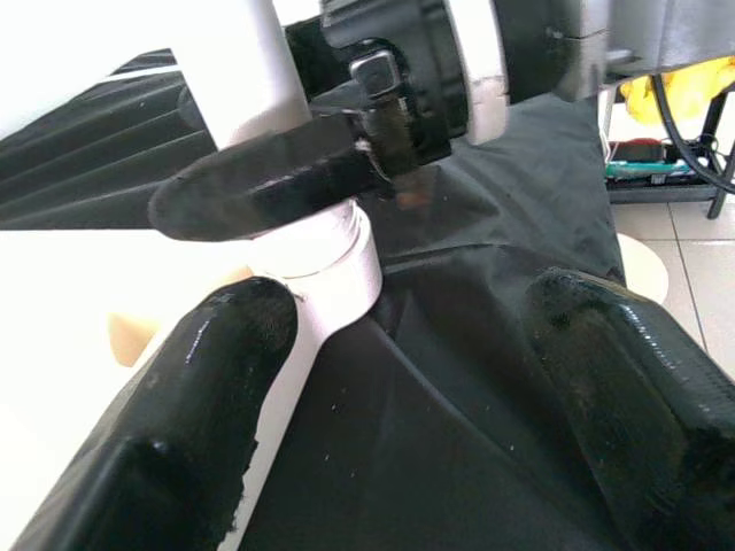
- I want to know how far the spot at pixel (x=216, y=352) is from the camera.
- 0.070 metres
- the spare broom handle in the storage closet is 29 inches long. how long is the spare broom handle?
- the spare broom handle is 29 inches long.
- Where along the depth axis is the spot at pixel (x=311, y=432), counting from the camera?
- 0.193 metres
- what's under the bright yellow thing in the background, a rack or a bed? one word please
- rack
- Along the viewing direction, how far away is the spot at pixel (x=668, y=39)?
- 0.124 metres
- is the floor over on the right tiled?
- yes, it's tiled
- Tell me if the spot at pixel (x=656, y=33) is farther away than the spot at (x=326, y=258). (Y/N)
- N
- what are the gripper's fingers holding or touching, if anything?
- looks like a white pipe
